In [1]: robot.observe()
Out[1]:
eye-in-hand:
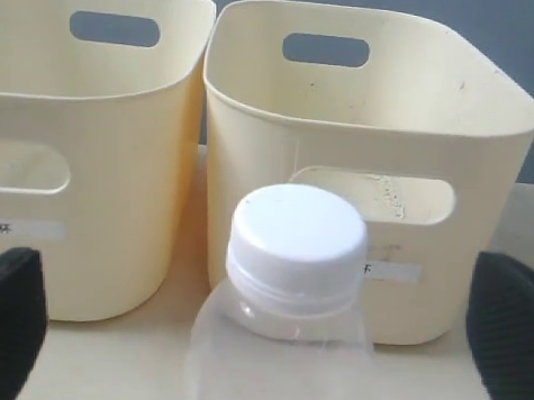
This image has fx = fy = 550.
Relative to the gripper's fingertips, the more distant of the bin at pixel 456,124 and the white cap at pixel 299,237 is the bin.
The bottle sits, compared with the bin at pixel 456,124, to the left in the photo.
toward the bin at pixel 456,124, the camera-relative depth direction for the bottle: farther
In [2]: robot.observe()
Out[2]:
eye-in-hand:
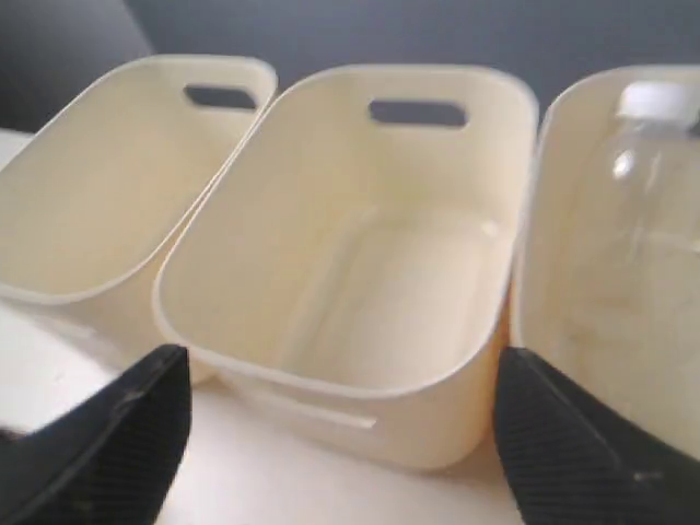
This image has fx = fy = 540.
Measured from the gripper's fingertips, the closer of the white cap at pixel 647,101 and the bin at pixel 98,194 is the white cap.
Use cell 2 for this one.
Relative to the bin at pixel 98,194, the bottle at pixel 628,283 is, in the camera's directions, 40.9 cm right, 7.0 cm down and 8.3 cm back.
